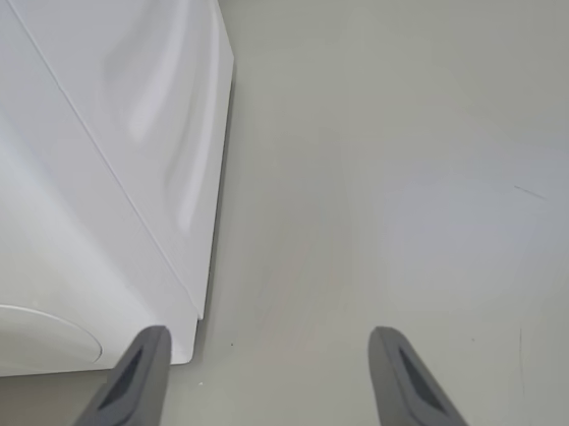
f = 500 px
The camera sees the spot at (244, 100) at a depth of 0.597 metres.
The spot at (504, 130) has a depth from the camera of 0.471 metres.
Taking depth into account, the spot at (69, 381) and the spot at (443, 250) are 0.329 metres apart.
The spot at (4, 363) lies at roughly 0.376 metres from the camera.
Seen from the camera, the spot at (69, 381) lies at a depth of 0.405 metres.
In this image, the depth of the spot at (279, 267) is roughly 0.430 metres.
From the viewpoint of this photo, the spot at (443, 250) is 0.405 metres away.
